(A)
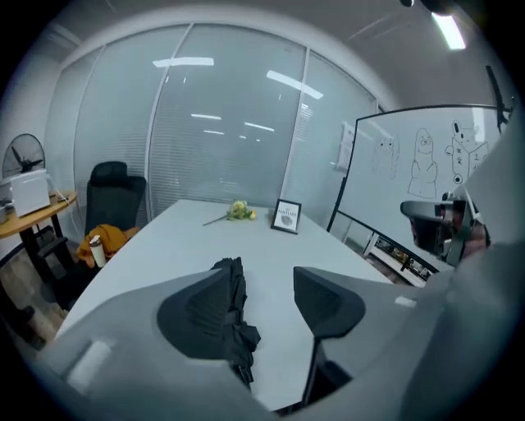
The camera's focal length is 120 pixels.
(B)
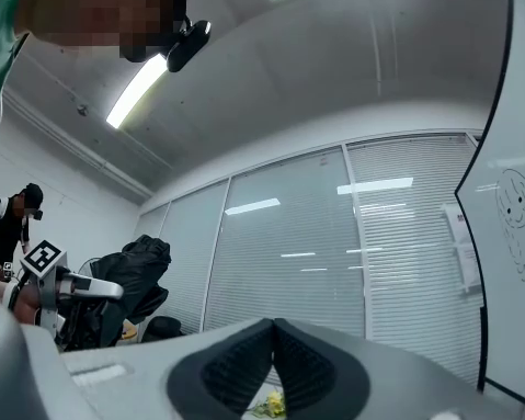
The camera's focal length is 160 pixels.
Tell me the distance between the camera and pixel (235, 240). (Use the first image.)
50.8 cm

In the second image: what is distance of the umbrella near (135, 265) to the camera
24.0 cm

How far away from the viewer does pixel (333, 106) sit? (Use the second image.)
163.0 cm

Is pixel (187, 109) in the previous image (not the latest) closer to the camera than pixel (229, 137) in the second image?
Yep

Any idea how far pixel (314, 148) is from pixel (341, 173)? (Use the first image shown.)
43.4 cm

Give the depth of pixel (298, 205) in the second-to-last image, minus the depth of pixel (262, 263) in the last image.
-30.9 cm

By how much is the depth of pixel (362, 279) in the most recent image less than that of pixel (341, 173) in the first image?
43.2 cm

